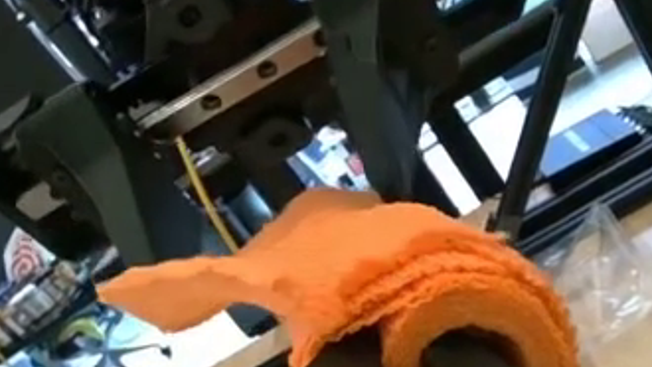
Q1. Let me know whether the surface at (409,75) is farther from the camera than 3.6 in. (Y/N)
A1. Y

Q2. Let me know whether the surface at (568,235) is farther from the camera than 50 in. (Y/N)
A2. N

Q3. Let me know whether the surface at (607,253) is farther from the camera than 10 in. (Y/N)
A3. Y

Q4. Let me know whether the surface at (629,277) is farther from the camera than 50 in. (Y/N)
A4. N

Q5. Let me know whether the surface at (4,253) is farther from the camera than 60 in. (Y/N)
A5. Y

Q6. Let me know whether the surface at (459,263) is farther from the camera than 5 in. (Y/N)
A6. N

